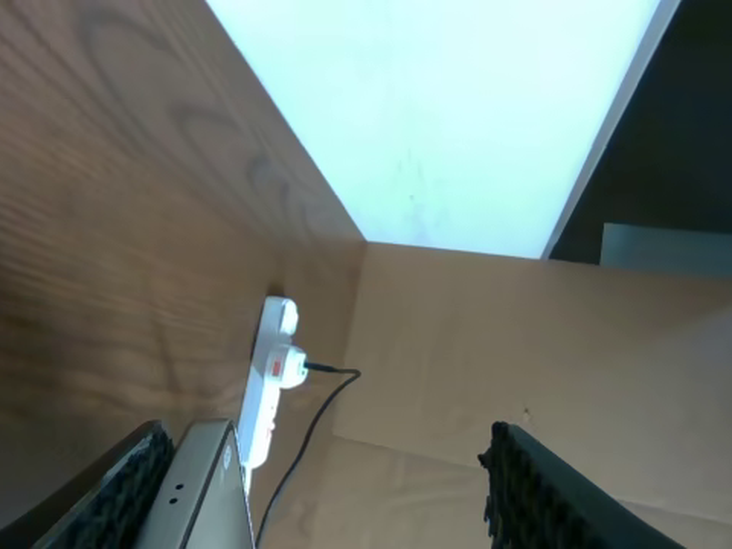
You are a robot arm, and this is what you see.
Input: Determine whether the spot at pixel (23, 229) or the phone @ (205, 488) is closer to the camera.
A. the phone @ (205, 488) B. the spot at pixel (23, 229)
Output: A
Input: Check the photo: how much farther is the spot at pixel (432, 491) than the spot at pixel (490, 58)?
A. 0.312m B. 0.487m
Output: B
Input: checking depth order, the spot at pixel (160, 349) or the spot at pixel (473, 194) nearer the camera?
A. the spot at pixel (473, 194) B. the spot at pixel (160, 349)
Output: B
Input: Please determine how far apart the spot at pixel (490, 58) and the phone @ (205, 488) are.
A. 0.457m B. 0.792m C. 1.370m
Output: A
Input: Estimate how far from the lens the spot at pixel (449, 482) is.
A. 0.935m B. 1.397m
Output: A
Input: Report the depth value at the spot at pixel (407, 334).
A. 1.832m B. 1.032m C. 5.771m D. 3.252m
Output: B
